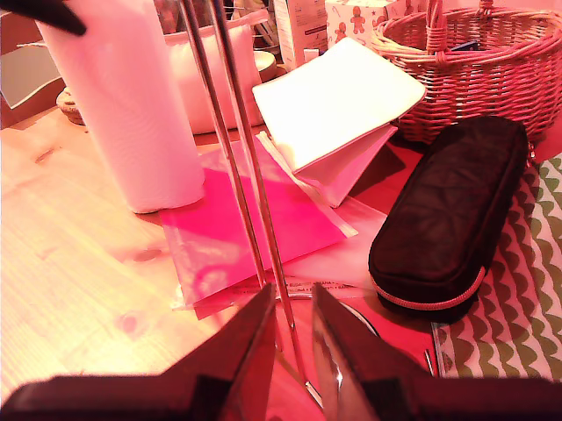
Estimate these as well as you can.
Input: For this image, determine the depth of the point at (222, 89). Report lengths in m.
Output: The camera is 0.557 m from the point at (222, 89).
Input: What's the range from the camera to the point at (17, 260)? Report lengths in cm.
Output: Close to 42.8 cm.
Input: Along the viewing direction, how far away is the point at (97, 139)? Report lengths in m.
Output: About 0.402 m.
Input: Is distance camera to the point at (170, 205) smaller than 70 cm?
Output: yes
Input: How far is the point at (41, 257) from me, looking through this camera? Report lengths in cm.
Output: The depth is 42.8 cm.
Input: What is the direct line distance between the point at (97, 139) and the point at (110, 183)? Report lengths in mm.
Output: About 135 mm apart.
